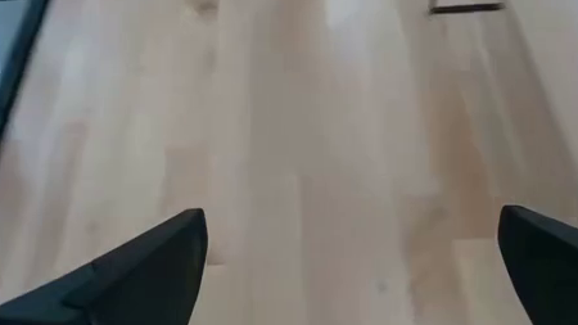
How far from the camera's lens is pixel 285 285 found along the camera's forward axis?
384 millimetres

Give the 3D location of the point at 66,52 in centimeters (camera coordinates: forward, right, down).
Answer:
(54.0, -28.1, -14.0)

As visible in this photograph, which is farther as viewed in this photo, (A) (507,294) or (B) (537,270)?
(A) (507,294)

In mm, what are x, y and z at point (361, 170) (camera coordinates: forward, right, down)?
(431, 75, 8)

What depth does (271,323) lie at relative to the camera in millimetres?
370

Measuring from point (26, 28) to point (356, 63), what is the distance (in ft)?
1.418

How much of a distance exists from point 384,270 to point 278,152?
162 mm

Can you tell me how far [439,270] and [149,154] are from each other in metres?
0.318

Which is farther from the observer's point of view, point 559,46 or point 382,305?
point 382,305

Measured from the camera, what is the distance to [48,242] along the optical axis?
42.1 centimetres

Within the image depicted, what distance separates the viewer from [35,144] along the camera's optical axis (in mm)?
477

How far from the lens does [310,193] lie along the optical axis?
1.392 ft

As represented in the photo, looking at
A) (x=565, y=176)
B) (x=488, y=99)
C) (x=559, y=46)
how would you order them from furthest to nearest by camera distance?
(x=488, y=99)
(x=565, y=176)
(x=559, y=46)

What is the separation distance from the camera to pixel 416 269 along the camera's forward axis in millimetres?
381

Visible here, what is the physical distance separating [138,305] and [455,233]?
1.217 feet

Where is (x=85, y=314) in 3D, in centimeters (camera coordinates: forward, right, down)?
(6.2, -2.9, 2.2)

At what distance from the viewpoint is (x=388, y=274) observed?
0.381 metres

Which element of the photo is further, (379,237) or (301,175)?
(301,175)

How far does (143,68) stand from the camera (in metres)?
0.517

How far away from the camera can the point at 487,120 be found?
0.448 m

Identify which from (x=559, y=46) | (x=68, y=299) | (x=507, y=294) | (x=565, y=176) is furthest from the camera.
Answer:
(x=565, y=176)

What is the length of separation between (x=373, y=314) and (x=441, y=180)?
150 mm

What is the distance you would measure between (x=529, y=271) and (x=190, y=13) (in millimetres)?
546
